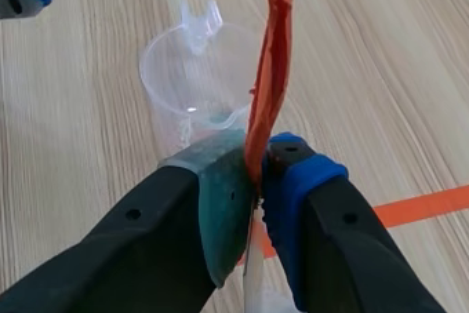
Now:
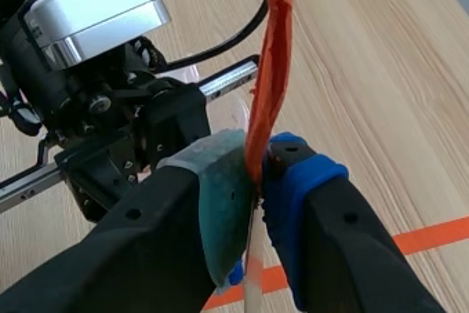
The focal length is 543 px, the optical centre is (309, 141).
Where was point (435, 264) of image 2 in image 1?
[468, 225]
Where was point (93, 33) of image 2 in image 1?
moved
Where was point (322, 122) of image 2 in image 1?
[350, 75]
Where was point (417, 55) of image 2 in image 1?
[450, 8]
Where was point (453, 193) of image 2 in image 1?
out of view
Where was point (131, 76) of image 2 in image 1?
moved
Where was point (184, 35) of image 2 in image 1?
out of view
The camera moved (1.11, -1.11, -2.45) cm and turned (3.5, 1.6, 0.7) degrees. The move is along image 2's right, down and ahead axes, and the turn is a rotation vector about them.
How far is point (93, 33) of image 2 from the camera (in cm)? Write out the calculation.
Same point in image 1: it moved, so can't triangulate
Estimated depth ≈ 22.9 cm
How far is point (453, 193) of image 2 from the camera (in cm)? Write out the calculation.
Same point in image 1: out of view, so can't triangulate
Estimated depth ≈ 50.5 cm
